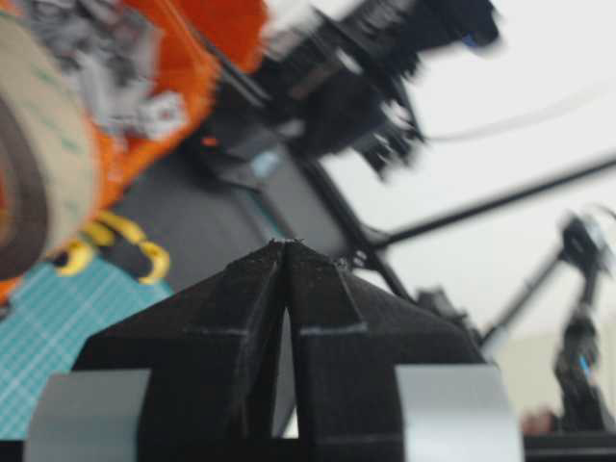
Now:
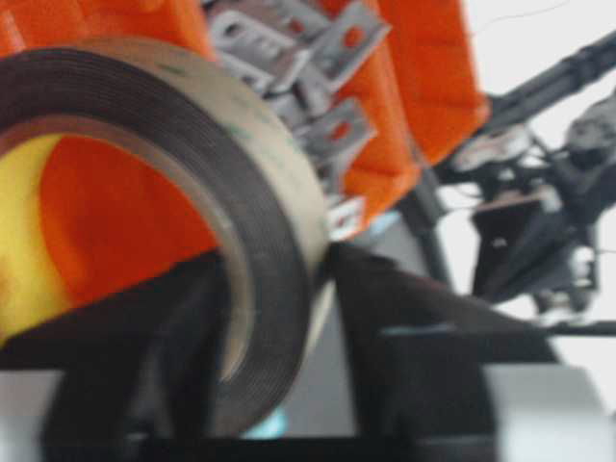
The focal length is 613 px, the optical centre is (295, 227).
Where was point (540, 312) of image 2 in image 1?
[381, 176]
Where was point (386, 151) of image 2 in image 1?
[182, 47]
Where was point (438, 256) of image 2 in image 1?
[328, 186]
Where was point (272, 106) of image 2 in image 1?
[74, 28]
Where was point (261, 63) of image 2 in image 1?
out of view
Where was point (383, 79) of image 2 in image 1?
out of view
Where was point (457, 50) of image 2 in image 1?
out of view
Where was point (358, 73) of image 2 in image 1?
out of view
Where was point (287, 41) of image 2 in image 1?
out of view
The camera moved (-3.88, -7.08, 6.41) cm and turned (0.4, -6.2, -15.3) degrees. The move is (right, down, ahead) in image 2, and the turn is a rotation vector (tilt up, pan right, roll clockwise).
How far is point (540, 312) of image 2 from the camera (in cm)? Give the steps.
In image 1: (381, 176)
Lens distortion: small
With the camera's turn undone = (381, 176) rotated by (-0.4, 6.2, 15.3) degrees = (459, 213)
Parallax in y = 213 - 312 = -99 px
Pixels from centre = 213 - 227 = -14 px
Depth = (focal length × move down - pixels from centre × move ahead) / parallax = (613 × (-7.08) - (-14) × 6.41) / (-99) = (-4340.04 - (-89.74)) / (-99) = -4250.3 / (-99) = 42.9 cm
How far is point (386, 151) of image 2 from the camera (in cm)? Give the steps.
In image 1: (182, 47)
Lens distortion: small
With the camera's turn undone = (182, 47) rotated by (-0.4, 6.2, 15.3) degrees = (299, 39)
Parallax in y = 39 - 151 = -112 px
Pixels from centre = 39 - 227 = -188 px
Depth = (focal length × move down - pixels from centre × move ahead) / parallax = (613 × (-7.08) - (-188) × 6.41) / (-112) = (-4340.04 - (-1205.08)) / (-112) = -3134.96 / (-112) = 28.0 cm
